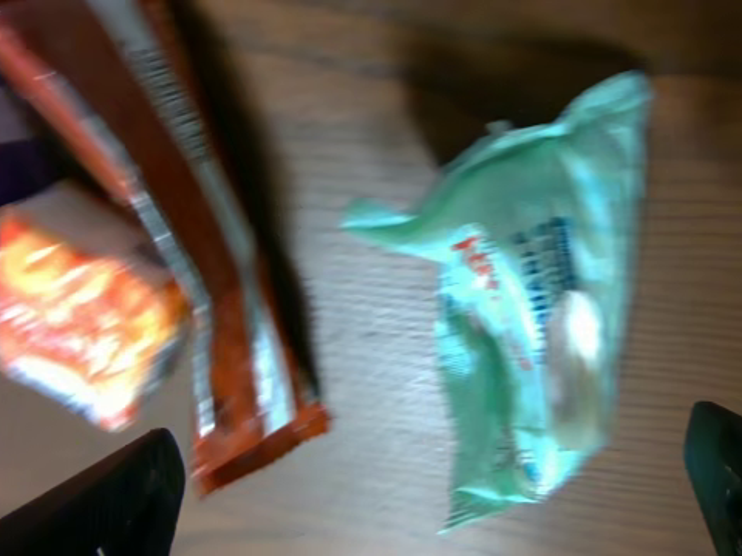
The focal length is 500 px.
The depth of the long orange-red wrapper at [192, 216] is 13.1 cm.
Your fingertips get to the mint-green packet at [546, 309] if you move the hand 3.0 cm to the right, 1.6 cm up and 3.0 cm forward.
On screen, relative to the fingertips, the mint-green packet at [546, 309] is higher.
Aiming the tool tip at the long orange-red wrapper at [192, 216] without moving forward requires 5.9 cm to the left and 3.1 cm up.
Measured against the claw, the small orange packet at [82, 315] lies left.
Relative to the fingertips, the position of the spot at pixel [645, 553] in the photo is lower.
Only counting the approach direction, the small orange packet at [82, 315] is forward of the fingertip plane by 5.6 cm.
